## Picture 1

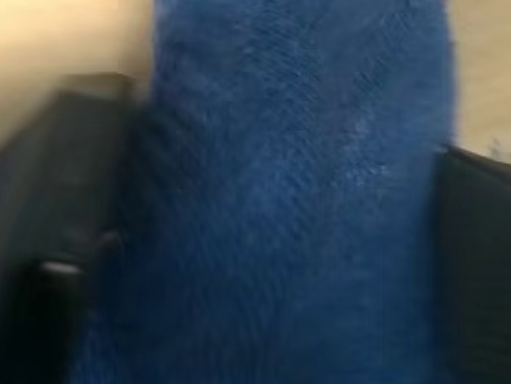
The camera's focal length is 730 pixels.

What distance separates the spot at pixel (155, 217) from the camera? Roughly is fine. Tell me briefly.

Somewhere near 9 cm.

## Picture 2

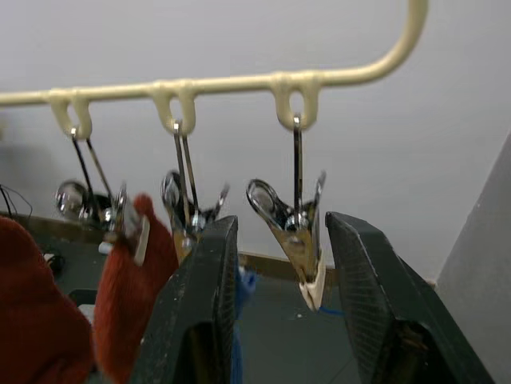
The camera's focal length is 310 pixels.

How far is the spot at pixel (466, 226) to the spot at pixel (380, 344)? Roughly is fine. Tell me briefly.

~91 cm

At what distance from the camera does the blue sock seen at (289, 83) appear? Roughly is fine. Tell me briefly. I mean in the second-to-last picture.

Close to 9 cm.

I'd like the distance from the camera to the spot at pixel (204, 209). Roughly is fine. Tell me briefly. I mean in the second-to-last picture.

9 cm or so.

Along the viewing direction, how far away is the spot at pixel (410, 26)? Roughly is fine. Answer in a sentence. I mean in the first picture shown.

It's about 11 cm away.

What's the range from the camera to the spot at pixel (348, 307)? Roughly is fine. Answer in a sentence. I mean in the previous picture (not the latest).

The depth is 10 cm.

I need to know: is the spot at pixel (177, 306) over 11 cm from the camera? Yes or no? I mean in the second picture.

No

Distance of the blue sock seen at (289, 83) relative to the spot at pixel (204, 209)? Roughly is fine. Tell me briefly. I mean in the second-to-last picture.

roughly 2 cm

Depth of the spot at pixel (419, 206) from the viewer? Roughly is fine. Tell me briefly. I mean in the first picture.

About 10 cm from the camera.

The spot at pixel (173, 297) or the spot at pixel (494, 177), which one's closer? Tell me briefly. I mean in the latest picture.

Closer: the spot at pixel (173, 297)

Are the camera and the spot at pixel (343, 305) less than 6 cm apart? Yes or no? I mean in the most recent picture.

No

